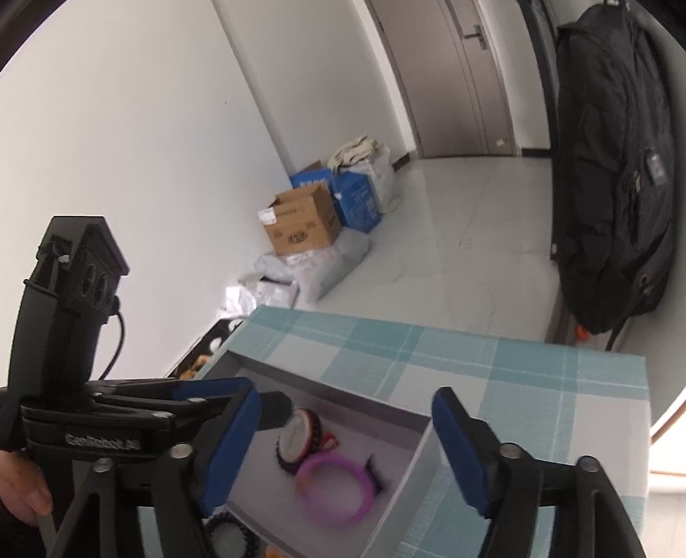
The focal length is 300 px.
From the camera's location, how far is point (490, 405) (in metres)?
0.178

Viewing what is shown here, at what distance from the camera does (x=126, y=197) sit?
0.780 m

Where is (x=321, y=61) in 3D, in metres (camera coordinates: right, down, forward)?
(-0.135, -1.326, 1.423)

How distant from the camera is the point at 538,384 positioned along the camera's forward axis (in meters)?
0.173

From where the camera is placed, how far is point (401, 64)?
187.4 cm

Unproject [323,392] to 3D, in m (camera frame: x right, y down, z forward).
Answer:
(-0.013, 0.073, 0.180)

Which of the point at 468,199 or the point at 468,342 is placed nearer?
the point at 468,342

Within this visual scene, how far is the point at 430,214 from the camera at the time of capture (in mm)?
1422

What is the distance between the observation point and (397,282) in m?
1.052

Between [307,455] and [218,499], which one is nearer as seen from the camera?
[218,499]

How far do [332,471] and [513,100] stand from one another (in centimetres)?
239.3

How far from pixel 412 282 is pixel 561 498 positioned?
0.995m

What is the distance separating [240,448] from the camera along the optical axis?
8.0 centimetres

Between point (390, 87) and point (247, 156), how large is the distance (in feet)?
5.126

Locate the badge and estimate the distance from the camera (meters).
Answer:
[295,442], 0.180 meters

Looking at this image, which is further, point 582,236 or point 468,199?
point 468,199

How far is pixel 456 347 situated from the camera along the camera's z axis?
9.16 inches

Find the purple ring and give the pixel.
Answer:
[335,490]

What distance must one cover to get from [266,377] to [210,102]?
3.898 feet
